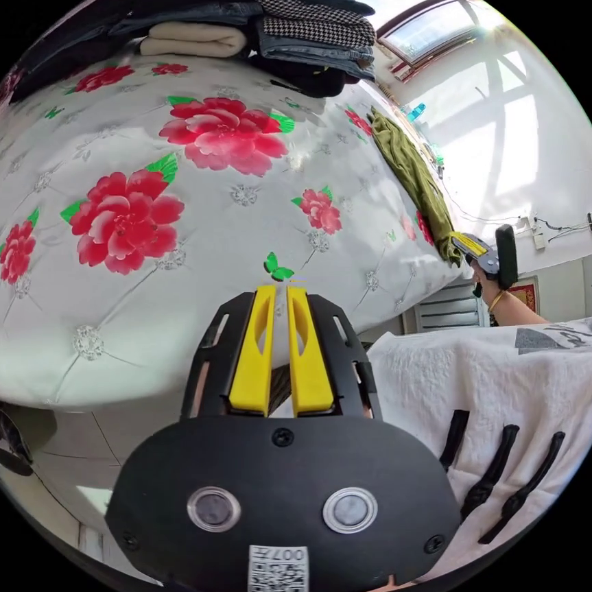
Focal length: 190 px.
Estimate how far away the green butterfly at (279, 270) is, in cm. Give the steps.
Physical span: about 2.9 cm
Endpoints: (266, 259), (287, 278)
Apparent span = sqrt((287 - 266)^2 + (278 - 259)^2) = 28 px
Distance = focal length * physical span / apparent span = 190 * 2.9 / 28 = 19.7 cm
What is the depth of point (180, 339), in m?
0.136
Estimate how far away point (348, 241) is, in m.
0.262
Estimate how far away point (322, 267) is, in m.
0.223
